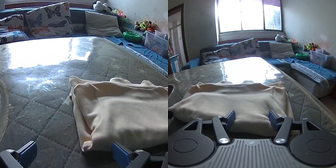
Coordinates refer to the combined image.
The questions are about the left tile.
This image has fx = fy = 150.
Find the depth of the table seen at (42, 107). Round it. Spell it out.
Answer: Twenty-three centimetres
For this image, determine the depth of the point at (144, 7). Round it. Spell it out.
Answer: Two hundred twelve centimetres
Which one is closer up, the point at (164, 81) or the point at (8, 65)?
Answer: The point at (8, 65)
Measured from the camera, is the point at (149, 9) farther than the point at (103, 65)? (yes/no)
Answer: Yes
